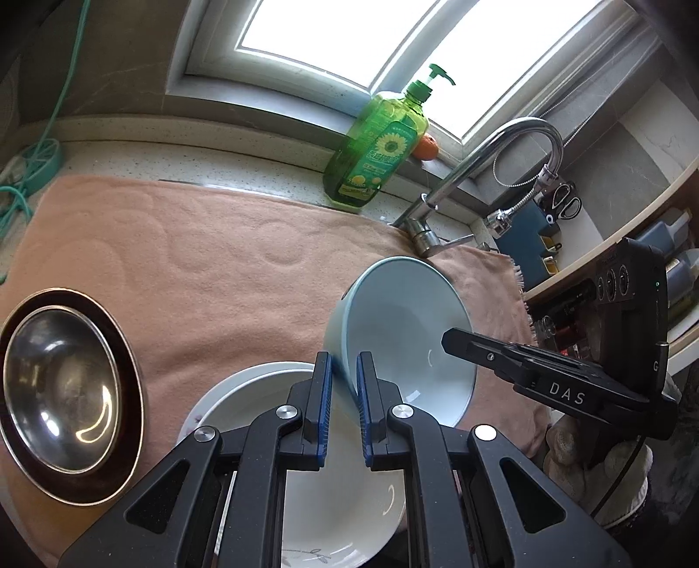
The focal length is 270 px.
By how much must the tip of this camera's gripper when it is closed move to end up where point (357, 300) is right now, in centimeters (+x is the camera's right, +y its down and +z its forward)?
(0.8, -2.9, 2.2)

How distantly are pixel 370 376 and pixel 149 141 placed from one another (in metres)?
0.478

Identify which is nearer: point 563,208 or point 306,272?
point 306,272

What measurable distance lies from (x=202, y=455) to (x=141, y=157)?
438 millimetres

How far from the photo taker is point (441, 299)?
0.178 meters

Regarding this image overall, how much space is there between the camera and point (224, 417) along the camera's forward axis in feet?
0.506

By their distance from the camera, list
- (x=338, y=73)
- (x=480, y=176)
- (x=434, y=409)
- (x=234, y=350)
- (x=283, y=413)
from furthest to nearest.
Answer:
(x=480, y=176) → (x=338, y=73) → (x=234, y=350) → (x=434, y=409) → (x=283, y=413)

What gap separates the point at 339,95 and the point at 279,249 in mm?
377

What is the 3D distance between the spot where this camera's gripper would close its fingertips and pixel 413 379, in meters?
0.069

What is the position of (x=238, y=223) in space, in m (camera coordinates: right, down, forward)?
(-0.123, -0.078, 0.289)

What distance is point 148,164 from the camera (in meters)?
0.291

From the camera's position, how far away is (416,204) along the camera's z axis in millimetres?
409

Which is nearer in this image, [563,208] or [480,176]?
[563,208]

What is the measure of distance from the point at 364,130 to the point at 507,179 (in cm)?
48.6

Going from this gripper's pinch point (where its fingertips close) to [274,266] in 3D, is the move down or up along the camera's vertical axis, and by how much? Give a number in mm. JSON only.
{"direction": "up", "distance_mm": 61}

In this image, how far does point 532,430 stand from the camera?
1.313 feet

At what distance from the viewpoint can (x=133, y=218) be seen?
21.9 centimetres

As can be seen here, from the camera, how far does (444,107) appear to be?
55.5cm

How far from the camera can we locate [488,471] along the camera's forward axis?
5.0cm

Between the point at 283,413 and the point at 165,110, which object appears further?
the point at 165,110

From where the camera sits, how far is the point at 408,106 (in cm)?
30.5

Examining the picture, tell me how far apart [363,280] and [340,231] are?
0.240 meters

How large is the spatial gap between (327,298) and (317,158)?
28.5 centimetres

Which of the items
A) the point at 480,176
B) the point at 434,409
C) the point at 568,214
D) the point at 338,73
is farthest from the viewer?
the point at 480,176

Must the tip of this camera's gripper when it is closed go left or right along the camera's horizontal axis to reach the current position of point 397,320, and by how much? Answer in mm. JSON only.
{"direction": "right", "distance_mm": 35}

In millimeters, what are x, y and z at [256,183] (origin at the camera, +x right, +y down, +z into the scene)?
(-137, -166, 379)

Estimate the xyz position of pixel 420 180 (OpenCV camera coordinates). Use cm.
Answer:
(16.6, -24.3, 54.1)
